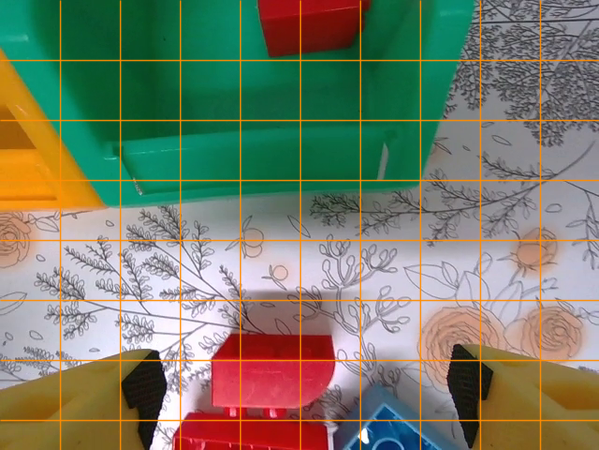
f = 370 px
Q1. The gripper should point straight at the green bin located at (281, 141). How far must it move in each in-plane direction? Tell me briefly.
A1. Adjust 0.8 cm to the left and 4.4 cm up.

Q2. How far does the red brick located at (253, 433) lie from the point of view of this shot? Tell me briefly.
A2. I'd say 15.3 cm.

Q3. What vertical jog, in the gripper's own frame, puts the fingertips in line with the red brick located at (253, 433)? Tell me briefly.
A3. 7.3 cm down in the wrist view.

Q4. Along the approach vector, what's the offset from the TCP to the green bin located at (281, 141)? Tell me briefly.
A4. Estimated 5.8 cm.

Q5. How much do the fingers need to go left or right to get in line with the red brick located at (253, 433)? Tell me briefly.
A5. It's 2.2 cm to the left.

